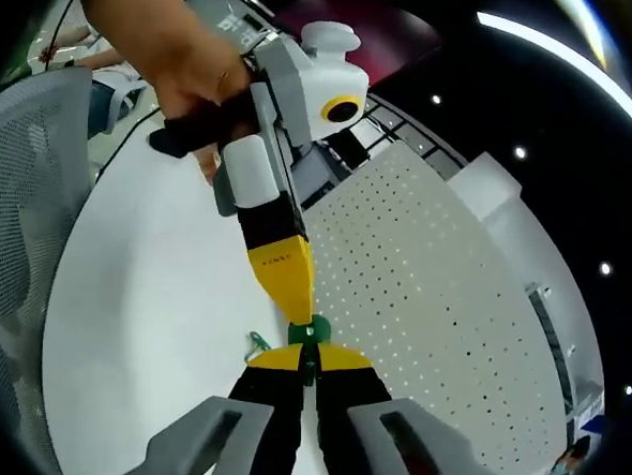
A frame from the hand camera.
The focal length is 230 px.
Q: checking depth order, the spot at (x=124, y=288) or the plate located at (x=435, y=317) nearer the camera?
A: The spot at (x=124, y=288).
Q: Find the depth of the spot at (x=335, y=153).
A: 275.7 cm.
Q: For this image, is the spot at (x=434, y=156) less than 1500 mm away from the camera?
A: Nope.
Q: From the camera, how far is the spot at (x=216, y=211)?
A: 41.9 cm.
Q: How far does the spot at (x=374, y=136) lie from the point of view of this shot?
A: 442.3 cm.
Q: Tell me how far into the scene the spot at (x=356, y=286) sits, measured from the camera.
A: 38.8 cm.
